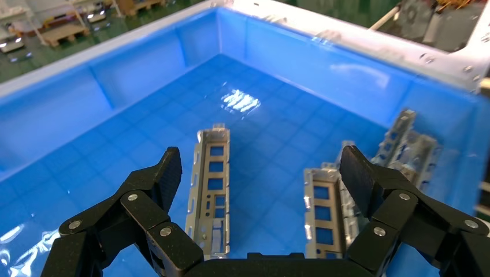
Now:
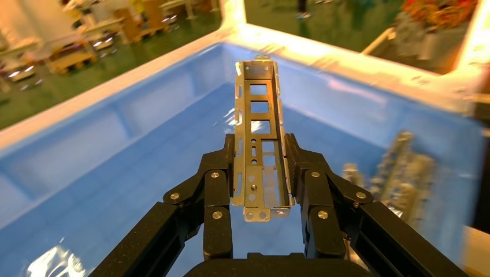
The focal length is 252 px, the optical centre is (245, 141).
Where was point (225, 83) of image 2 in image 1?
[219, 53]
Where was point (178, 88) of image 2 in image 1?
[166, 57]
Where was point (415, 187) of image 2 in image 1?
[415, 168]
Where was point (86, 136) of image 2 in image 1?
[63, 104]
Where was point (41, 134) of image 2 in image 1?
[8, 99]
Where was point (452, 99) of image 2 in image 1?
[460, 79]
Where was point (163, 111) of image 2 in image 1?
[149, 81]
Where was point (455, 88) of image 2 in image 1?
[464, 66]
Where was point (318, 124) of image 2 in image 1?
[315, 101]
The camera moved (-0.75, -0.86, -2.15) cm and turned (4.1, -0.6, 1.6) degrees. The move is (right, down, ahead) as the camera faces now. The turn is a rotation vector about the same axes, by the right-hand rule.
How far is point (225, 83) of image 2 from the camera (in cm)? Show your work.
Same point in image 1: (219, 53)
Lens distortion: small
Without the rotation = (219, 53) rotated by (-4.1, 0.6, -1.6) degrees = (220, 74)
Shift in y = 74 - 83 = -9 px, too small to triangulate
Depth ≈ 44.1 cm
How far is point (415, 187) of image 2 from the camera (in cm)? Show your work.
Same point in image 1: (415, 168)
Lens distortion: small
Without the rotation = (415, 168) rotated by (-4.1, 0.6, -1.6) degrees = (421, 182)
Shift in x = 421 - 415 = 6 px, too small to triangulate
Depth ≈ 24.7 cm
